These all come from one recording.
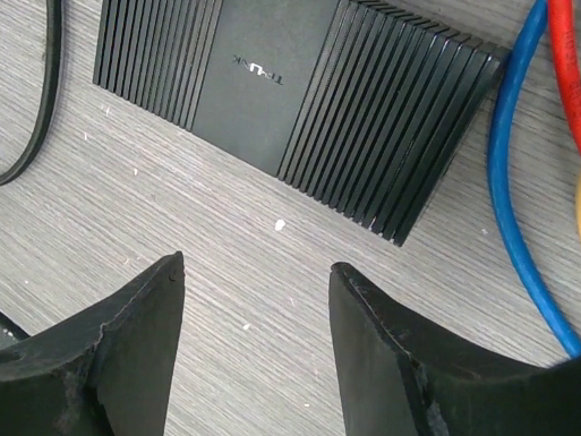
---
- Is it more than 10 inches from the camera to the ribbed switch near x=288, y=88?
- No
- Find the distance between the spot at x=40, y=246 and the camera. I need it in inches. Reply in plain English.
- The spot at x=40, y=246 appears at a camera distance of 11.6 inches.
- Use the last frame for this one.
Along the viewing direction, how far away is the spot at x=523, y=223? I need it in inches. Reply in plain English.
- The estimated depth of the spot at x=523, y=223 from the camera is 6.8 inches.
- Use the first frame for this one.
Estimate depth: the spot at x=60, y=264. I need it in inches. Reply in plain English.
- The camera sees the spot at x=60, y=264 at a depth of 11.5 inches.
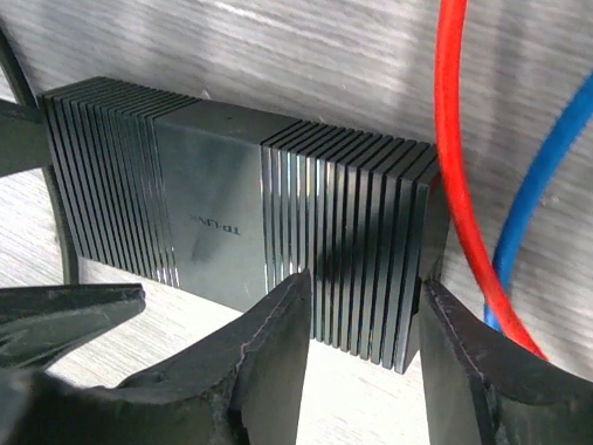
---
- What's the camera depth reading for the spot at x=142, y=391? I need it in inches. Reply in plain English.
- The depth of the spot at x=142, y=391 is 2.7 inches.
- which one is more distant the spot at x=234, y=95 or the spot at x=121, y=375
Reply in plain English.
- Of the spot at x=234, y=95 and the spot at x=121, y=375, the more distant from the viewpoint is the spot at x=121, y=375.
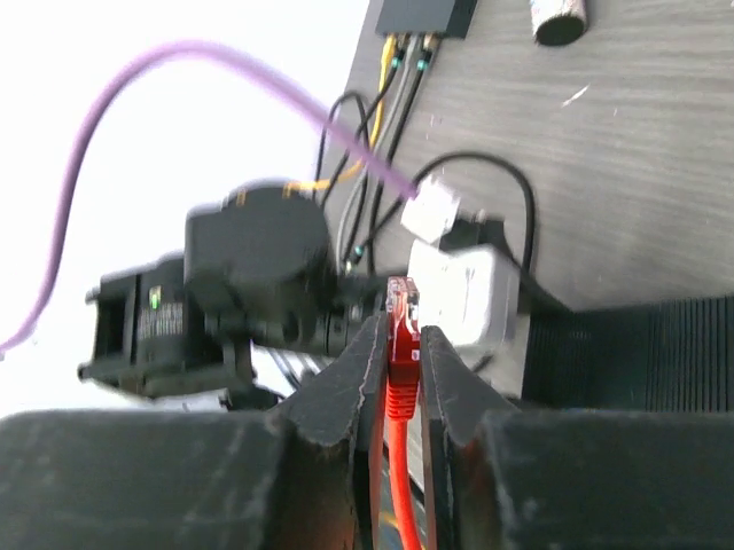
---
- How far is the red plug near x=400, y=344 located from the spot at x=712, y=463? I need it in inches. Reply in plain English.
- The vector from the red plug near x=400, y=344 to the spot at x=712, y=463 has a length of 4.1 inches.
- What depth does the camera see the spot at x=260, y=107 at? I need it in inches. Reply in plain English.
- The spot at x=260, y=107 lies at roughly 29.7 inches from the camera.
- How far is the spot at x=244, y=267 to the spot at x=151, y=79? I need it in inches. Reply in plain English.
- The distance of the spot at x=244, y=267 from the spot at x=151, y=79 is about 22.4 inches.
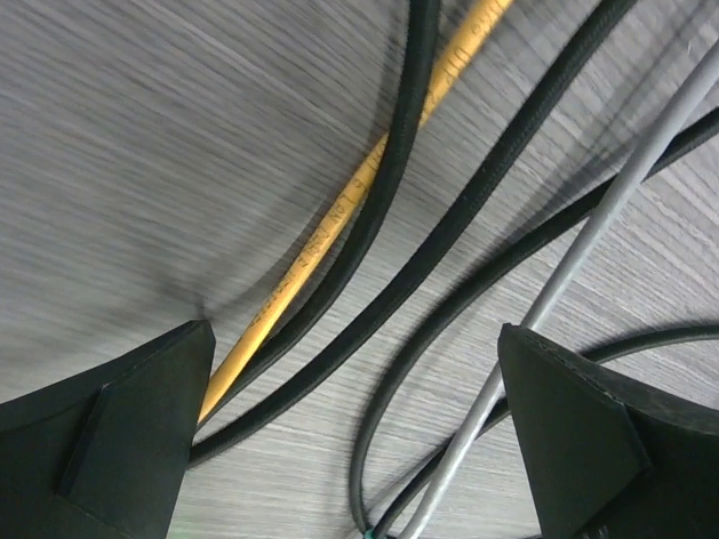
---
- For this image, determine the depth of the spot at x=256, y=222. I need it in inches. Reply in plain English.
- Judging by eye, the spot at x=256, y=222 is 5.3 inches from the camera.
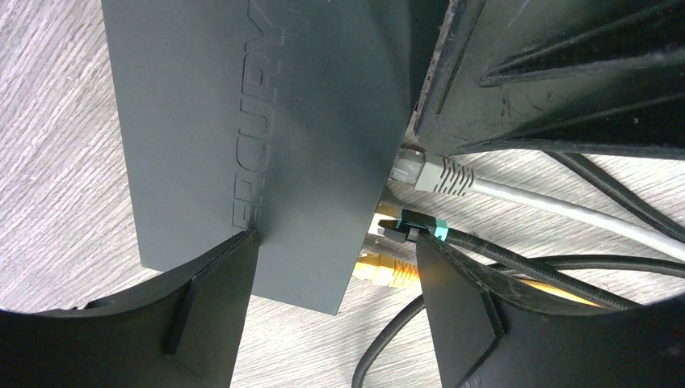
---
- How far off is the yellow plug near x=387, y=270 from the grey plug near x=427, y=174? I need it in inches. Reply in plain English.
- The 3D distance between the grey plug near x=427, y=174 and the yellow plug near x=387, y=270 comes to 2.2 inches.
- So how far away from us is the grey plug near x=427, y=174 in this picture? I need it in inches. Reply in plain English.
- The range from the camera to the grey plug near x=427, y=174 is 5.2 inches.
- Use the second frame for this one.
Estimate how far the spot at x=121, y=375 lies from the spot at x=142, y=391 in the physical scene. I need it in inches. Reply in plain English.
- The distance separating the spot at x=142, y=391 and the spot at x=121, y=375 is roughly 10.0 inches.
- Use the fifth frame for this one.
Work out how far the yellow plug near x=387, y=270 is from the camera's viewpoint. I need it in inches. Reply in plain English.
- The camera is separated from the yellow plug near x=387, y=270 by 6.5 inches.
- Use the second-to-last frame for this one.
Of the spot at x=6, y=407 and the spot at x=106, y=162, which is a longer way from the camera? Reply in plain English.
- Comparing the spot at x=6, y=407 with the spot at x=106, y=162, the object at greater depth is the spot at x=106, y=162.
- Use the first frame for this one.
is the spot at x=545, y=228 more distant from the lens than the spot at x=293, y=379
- No
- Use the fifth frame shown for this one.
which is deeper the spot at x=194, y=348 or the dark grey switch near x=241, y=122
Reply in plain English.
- Of the spot at x=194, y=348 and the dark grey switch near x=241, y=122, the more distant from the viewpoint is the dark grey switch near x=241, y=122.
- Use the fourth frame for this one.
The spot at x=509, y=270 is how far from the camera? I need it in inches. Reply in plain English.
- Looking through the camera, the spot at x=509, y=270 is about 6.4 inches away.
